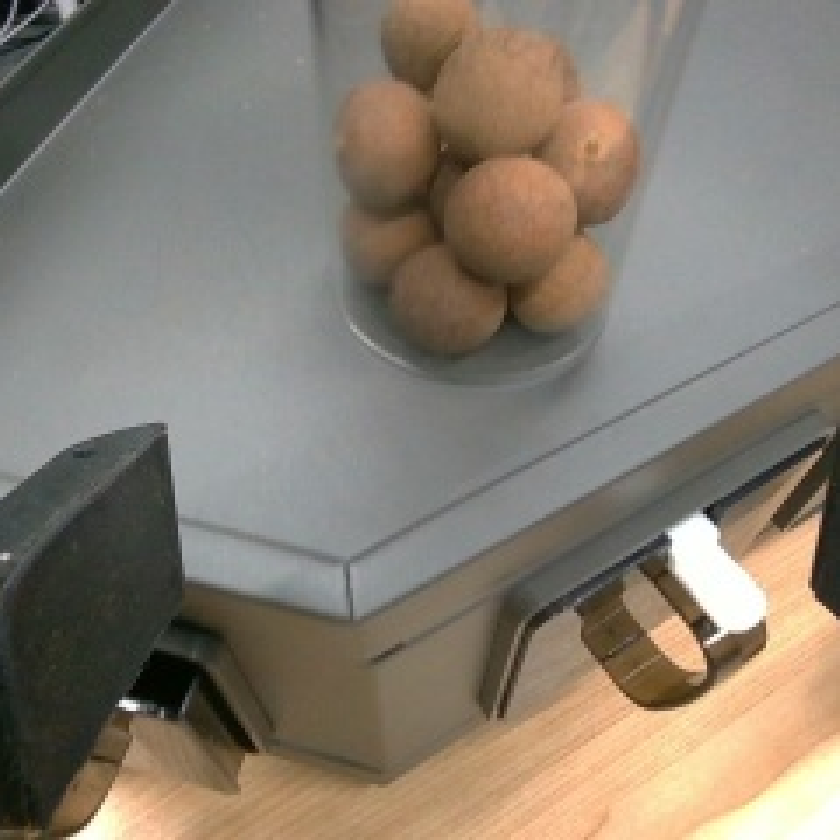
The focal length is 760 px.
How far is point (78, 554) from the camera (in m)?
0.070
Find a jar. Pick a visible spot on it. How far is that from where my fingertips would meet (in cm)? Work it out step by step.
Where the fingertips would meet: pixel (485, 470), depth ~ 11.4 cm
Jar: pixel (495, 96), depth ~ 11.3 cm
Ahead = object depth - fingertip depth = 11.3 - 11.4 = -0.1 cm
Right of the fingertips ~ 0.2 cm
Down from the fingertips ~ -5.6 cm
Total distance = sqrt(ahead**2 + right**2 + down**2) = sqrt((-0.1)**2 + 0.2**2 + (-5.6)**2) = 5.6 cm
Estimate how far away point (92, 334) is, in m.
0.166
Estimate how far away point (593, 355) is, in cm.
16.5
